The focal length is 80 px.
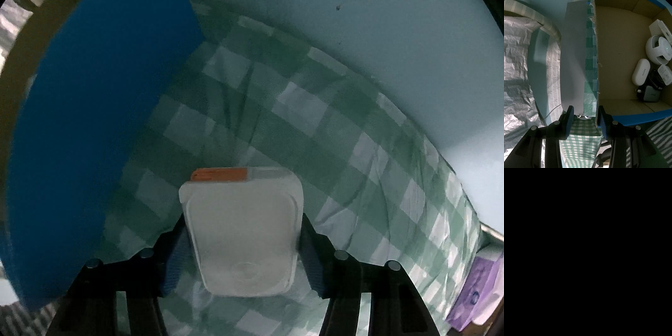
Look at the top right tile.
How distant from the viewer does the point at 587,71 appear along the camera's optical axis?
19.8 centimetres

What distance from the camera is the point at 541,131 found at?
64mm

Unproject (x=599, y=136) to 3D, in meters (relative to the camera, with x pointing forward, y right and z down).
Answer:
(0.593, 0.105, 0.471)

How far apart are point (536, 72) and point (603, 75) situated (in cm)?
39.4

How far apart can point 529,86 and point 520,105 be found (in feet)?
0.302

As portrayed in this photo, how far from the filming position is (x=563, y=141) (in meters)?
0.638

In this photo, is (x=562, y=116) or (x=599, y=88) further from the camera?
(x=599, y=88)

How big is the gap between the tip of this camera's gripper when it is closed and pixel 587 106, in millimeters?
87

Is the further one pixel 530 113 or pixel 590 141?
pixel 590 141

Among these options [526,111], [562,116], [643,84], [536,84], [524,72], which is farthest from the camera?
[536,84]

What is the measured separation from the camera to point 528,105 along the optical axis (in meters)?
0.224

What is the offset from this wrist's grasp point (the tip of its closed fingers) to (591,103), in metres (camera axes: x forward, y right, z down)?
(0.082, 0.014, 0.011)

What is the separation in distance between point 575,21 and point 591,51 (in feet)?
0.364

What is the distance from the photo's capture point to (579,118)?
0.818 meters

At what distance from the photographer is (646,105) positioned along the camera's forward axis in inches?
5.57

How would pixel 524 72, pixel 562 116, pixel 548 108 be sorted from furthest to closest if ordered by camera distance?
pixel 548 108 > pixel 524 72 > pixel 562 116

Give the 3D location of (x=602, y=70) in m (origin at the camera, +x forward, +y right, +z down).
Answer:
(0.189, 0.036, -0.034)

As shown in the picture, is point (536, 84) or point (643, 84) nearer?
point (643, 84)

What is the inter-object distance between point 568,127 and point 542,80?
471 millimetres

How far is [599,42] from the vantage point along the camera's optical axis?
0.179 m

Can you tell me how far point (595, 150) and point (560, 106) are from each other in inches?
24.84

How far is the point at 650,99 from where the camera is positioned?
0.154 metres

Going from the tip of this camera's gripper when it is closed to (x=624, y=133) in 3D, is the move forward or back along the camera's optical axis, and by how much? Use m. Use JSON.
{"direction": "back", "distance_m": 0.072}

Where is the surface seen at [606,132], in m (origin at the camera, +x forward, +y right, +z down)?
(0.065, 0.019, 0.047)

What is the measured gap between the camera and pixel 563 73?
0.203 meters

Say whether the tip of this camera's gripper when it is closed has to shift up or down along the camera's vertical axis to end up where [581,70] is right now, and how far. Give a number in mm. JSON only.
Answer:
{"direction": "up", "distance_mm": 75}

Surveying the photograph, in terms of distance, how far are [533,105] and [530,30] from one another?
310 millimetres
